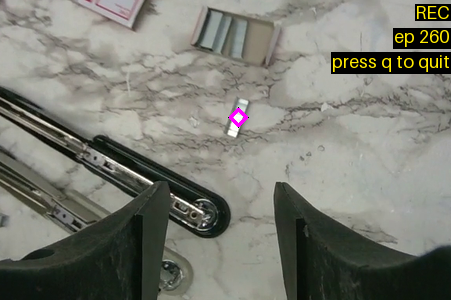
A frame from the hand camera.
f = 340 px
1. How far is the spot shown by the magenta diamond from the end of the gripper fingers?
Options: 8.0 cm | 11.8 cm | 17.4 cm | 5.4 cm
17.4 cm
